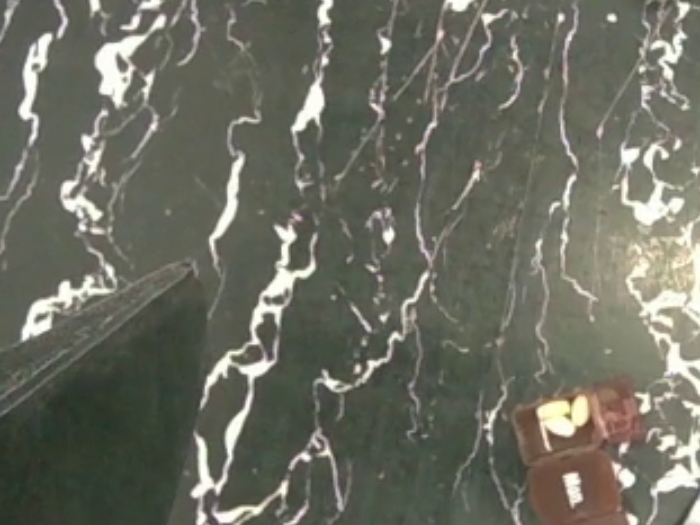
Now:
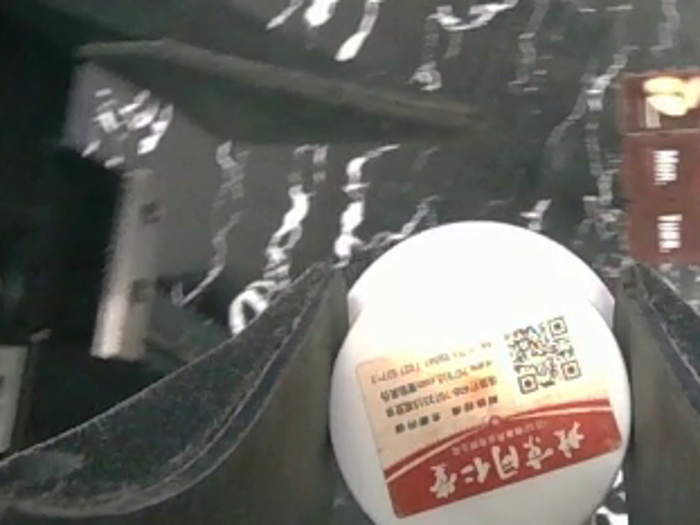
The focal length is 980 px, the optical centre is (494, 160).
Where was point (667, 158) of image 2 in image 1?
[572, 480]
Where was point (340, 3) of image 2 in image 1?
[216, 385]
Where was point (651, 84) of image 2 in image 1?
[542, 410]
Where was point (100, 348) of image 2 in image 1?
out of view
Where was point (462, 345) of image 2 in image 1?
out of view
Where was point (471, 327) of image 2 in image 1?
out of view
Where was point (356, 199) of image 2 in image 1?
out of view
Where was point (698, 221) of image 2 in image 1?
out of view
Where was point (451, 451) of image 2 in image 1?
out of view
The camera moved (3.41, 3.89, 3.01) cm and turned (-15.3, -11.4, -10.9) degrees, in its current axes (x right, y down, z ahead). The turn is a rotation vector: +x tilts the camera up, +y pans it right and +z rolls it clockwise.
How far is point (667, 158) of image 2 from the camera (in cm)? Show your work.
Same point in image 1: (572, 480)
Lens distortion: small
Without the rotation = (572, 480) rotated by (15.3, 11.4, 10.9) degrees = (728, 241)
Shift in y = 241 − 158 = 83 px
Pixels from centre = 241 − 160 = 81 px
Depth = (focal length × move down − pixels from centre × move ahead) ÷ shift = (980 × 3.89 − 81 × 3.01) ÷ 83 = (3812.2 − 243.81) ÷ 83 = 3568.39 ÷ 83 = 43.0 cm
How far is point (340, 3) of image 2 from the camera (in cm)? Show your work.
Same point in image 1: (216, 385)
Lens distortion: small
Without the rotation = (216, 385) rotated by (15.3, 11.4, 10.9) degrees = (410, 82)
Shift in y = 82 − 3 = 79 px
Pixels from centre = 82 − 160 = -78 px
Depth = (focal length × move down − pixels from centre × move ahead) ÷ shift = (980 × 3.89 − (-78) × 3.01) ÷ 79 = (3812.2 − (-234.78)) ÷ 79 = 4046.98 ÷ 79 = 51.2 cm
